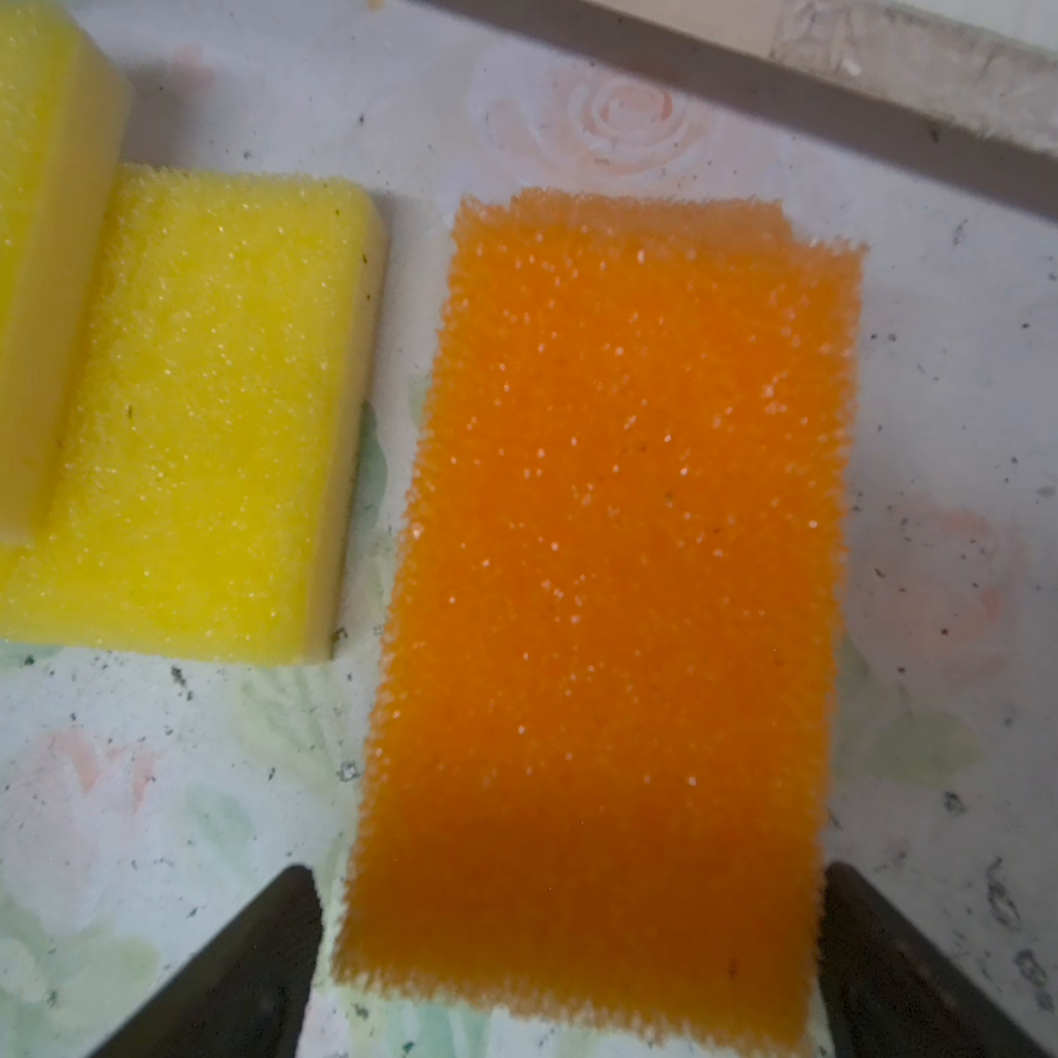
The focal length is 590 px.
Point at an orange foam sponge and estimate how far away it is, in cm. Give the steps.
Location: (591, 861)
Edges: (399, 571), (833, 640)
Apparent size = √((833 − 399)² + (640 − 571)²) = 439 px
Physical size ≈ 6.7 cm
Depth = focal length × physical size / apparent size = 590 × 6.7 / 439 = 9.0 cm
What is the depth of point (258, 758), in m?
0.149
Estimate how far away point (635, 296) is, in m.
0.096
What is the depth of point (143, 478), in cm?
13.7
